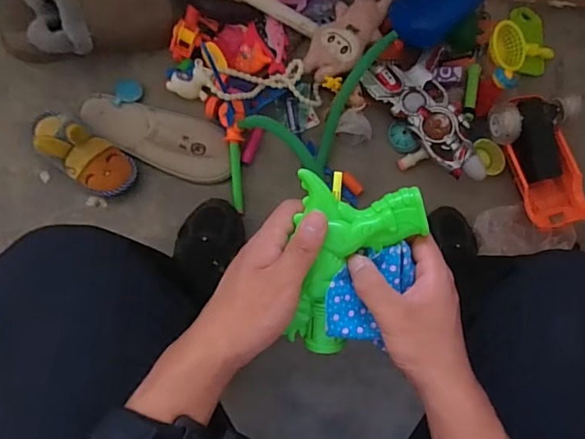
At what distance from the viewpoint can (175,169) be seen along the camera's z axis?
0.85 meters

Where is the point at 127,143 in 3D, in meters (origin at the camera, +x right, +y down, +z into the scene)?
(-0.263, -0.121, 0.889)

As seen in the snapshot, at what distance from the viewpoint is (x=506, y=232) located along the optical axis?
2.729 ft

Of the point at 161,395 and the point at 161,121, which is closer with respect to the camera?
the point at 161,395

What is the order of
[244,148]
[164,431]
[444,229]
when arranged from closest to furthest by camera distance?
[164,431], [444,229], [244,148]

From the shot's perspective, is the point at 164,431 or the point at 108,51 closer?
the point at 164,431

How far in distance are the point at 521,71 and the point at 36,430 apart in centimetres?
90.2

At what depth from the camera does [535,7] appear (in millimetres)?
913

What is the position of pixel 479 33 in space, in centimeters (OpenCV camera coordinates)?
(34.8, -34.1, 87.3)

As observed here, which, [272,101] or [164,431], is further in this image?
[272,101]

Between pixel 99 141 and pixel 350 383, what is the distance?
0.57 metres

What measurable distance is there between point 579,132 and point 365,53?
0.45m

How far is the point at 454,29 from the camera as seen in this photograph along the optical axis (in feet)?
2.70

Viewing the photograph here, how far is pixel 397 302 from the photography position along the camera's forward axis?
326 mm

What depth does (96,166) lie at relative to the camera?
849 millimetres

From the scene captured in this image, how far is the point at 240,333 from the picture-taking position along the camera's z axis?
32.3 centimetres

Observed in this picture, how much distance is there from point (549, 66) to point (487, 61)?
0.14 meters

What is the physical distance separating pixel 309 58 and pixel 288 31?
3.15 inches

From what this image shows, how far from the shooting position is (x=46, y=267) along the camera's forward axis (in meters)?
0.41

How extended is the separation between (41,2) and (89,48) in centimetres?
9.4

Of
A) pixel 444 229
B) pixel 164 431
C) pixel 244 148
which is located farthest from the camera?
pixel 244 148

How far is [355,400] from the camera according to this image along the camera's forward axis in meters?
0.81

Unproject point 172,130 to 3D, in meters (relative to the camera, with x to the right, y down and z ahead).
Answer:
(-0.185, -0.139, 0.853)
